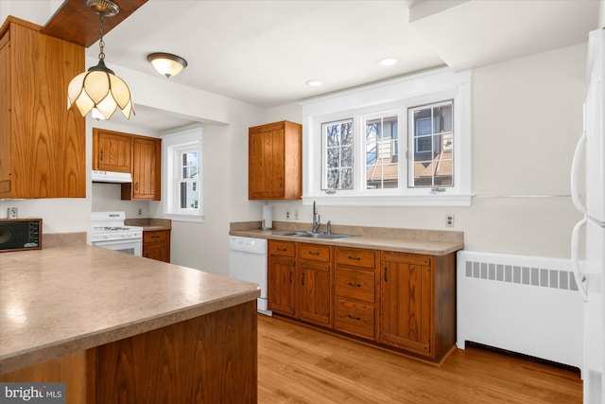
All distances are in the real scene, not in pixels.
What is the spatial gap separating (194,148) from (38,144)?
10.8 ft

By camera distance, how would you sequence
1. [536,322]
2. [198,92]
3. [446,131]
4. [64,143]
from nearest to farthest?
[64,143], [536,322], [446,131], [198,92]

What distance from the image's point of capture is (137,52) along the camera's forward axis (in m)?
2.87

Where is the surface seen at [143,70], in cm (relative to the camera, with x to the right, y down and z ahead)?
(-154, -127, 327)

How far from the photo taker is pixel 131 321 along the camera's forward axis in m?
0.93

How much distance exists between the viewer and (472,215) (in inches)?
114

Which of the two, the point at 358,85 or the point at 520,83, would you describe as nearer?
the point at 520,83

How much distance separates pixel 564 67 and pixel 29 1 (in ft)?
12.3

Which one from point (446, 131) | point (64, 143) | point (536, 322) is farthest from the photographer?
point (446, 131)

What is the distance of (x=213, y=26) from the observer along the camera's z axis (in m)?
2.45

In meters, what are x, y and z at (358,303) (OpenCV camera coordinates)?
(0.49, 0.88, 2.94)

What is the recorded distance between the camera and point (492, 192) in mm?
2799

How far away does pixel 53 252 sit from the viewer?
2.13 m

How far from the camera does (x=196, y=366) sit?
3.91ft

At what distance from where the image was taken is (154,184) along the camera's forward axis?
554 cm

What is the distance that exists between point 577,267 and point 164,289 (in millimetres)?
1755

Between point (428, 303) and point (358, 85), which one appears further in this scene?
point (358, 85)

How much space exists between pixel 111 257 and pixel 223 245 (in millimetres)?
2326

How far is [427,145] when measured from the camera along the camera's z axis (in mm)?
3254

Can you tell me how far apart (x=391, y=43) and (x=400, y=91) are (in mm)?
728

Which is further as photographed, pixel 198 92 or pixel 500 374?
pixel 198 92

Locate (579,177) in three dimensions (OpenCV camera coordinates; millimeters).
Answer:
(2001, -177, 2449)

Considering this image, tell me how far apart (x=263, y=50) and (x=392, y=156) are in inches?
64.1
